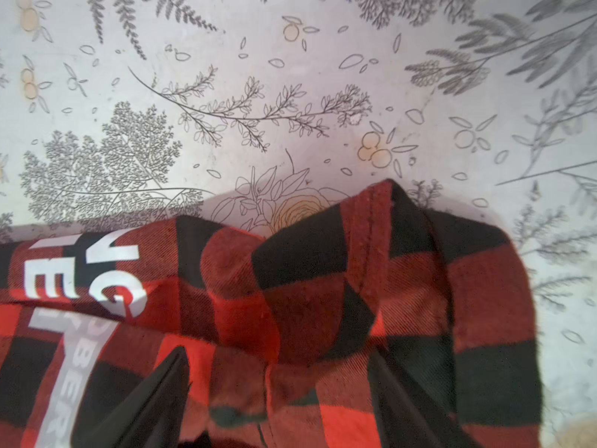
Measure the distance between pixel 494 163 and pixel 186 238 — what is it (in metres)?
0.157

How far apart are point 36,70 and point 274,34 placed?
14.8 centimetres

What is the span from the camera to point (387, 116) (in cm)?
12.5

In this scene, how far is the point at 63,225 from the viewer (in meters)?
0.156

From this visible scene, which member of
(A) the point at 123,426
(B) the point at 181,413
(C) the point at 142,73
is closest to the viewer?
(A) the point at 123,426

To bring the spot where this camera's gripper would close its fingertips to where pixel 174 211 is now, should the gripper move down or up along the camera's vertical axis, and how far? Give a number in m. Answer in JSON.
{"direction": "up", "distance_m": 0.055}

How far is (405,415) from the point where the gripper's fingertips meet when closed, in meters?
0.044

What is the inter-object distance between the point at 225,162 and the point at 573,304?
0.185 meters

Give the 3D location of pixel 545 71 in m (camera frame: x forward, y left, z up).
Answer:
(0.115, -0.106, 0.061)

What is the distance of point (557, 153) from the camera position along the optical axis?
12.1cm

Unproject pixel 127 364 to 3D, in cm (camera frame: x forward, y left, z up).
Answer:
(11.7, 8.3, -6.4)

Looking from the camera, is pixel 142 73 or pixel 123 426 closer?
pixel 123 426

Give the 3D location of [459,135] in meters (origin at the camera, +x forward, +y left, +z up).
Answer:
(0.123, -0.075, 0.039)

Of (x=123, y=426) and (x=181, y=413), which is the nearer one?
(x=123, y=426)

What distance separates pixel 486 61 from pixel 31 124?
255mm

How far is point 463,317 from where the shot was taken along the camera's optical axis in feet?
0.359

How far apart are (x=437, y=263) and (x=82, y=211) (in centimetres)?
20.5

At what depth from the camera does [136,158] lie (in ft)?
0.466

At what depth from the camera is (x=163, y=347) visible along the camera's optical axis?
117 millimetres

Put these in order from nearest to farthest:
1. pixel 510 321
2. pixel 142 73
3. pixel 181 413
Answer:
pixel 181 413
pixel 510 321
pixel 142 73

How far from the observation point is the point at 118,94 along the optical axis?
0.136 m

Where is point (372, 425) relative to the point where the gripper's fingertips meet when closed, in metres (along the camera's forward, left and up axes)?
(0.019, -0.041, -0.034)

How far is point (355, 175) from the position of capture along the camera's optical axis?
0.431 feet

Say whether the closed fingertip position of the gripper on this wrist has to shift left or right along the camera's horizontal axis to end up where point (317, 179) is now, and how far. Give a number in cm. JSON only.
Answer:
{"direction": "right", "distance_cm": 1.9}

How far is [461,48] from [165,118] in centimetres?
15.0

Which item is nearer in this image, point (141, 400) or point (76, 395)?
point (141, 400)

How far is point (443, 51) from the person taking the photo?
0.117 m
